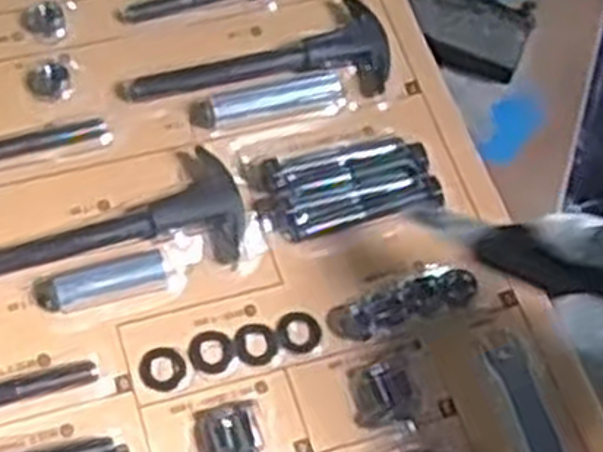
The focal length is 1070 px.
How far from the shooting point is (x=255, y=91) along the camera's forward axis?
54.2cm

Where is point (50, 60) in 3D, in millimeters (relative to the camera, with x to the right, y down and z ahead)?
(-129, -85, 534)

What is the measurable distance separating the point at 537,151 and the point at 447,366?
148 millimetres

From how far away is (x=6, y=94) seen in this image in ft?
1.718

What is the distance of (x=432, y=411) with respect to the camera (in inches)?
19.34

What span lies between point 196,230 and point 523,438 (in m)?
0.170

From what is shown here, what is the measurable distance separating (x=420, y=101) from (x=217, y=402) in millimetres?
191

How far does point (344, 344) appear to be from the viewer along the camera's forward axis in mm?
497

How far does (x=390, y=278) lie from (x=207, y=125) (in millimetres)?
117

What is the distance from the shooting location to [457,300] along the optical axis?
507mm

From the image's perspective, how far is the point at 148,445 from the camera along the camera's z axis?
466 millimetres

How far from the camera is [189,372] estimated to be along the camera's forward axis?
0.481 m

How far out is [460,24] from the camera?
58.3 cm

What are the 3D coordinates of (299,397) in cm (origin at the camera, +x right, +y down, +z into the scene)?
(-0.2, 7.5, 48.6)

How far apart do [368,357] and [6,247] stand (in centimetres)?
17.2

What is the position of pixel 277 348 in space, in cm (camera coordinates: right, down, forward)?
(-1.2, 5.5, 49.1)

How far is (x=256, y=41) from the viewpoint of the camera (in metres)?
0.558
